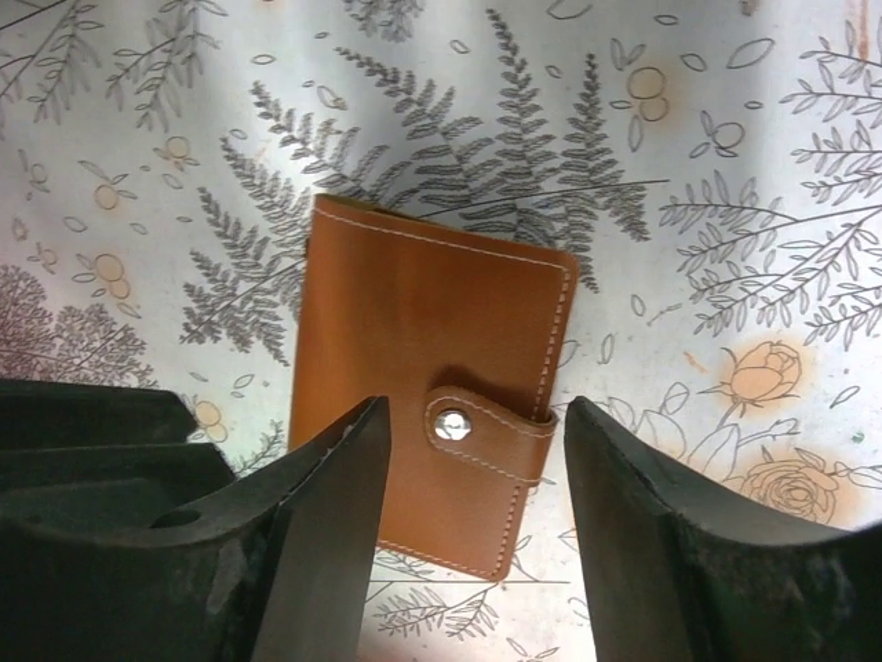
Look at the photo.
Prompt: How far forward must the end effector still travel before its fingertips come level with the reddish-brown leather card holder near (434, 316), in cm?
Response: 2.8 cm

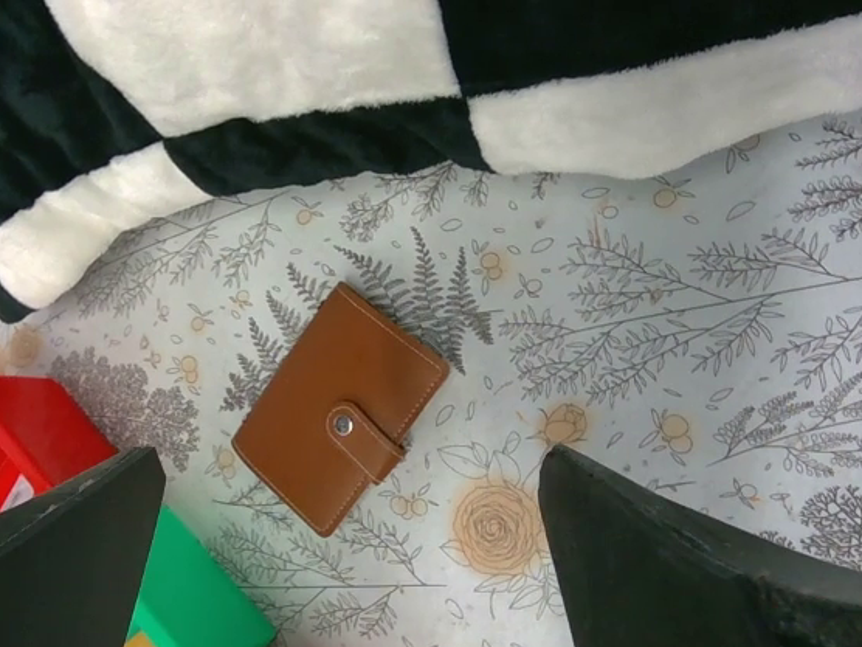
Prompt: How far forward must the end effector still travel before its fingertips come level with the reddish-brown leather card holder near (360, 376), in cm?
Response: 12.6 cm

